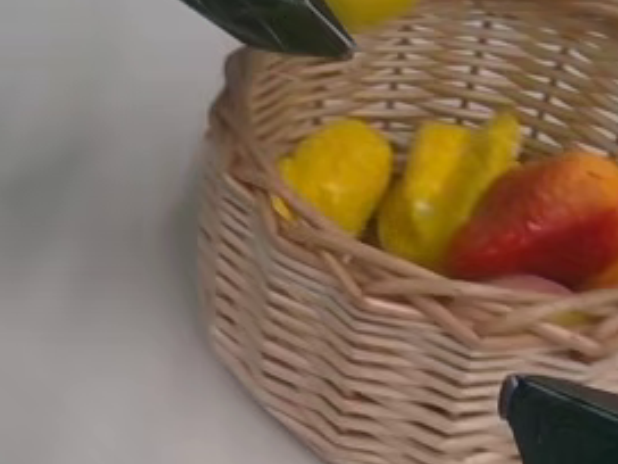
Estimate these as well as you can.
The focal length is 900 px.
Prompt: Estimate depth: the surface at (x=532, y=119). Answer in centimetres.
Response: 41.2 cm.

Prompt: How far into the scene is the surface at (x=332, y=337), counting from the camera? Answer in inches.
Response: 10.5 in.

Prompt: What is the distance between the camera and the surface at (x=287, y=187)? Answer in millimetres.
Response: 268 mm.

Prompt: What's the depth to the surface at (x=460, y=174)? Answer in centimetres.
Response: 34.6 cm.

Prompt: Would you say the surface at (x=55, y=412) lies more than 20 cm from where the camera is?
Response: Yes.

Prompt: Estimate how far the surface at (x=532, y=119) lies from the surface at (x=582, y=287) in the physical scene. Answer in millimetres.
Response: 115 mm.

